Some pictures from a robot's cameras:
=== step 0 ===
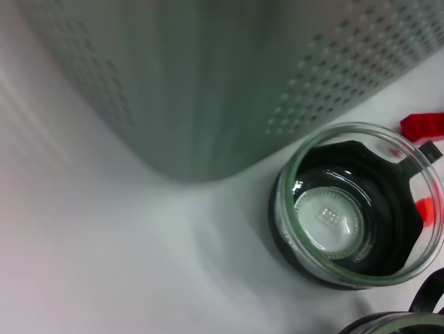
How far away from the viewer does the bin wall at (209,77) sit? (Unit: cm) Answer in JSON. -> {"value_cm": 12.1}
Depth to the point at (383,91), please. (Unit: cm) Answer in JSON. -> {"value_cm": 26.5}
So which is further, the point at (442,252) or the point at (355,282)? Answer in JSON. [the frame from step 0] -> {"value": "point at (442,252)"}
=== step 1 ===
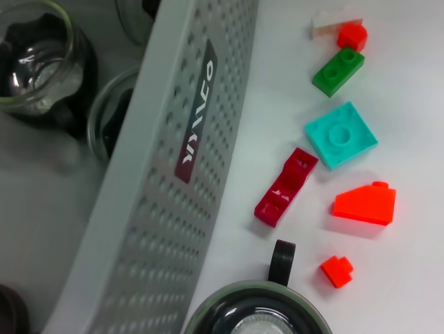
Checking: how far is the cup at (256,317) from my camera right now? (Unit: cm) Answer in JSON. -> {"value_cm": 23.6}
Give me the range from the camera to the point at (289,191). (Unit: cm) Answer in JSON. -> {"value_cm": 25.5}
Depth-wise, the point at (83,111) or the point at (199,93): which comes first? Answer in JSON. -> {"value": "point at (199,93)"}
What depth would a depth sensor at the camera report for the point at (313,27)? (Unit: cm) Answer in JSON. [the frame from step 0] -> {"value_cm": 12.0}
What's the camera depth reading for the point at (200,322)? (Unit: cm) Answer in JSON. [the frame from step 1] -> {"value_cm": 21.3}
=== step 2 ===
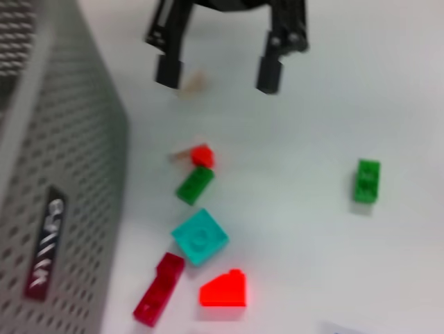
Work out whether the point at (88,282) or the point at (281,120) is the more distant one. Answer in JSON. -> {"value": "point at (281,120)"}
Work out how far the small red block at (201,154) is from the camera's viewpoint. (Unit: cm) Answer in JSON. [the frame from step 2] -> {"value_cm": 33.7}
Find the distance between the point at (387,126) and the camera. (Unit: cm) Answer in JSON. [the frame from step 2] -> {"value_cm": 34.5}
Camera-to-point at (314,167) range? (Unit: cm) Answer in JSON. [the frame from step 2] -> {"value_cm": 33.5}
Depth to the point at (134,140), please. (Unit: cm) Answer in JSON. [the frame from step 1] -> {"value_cm": 11.5}
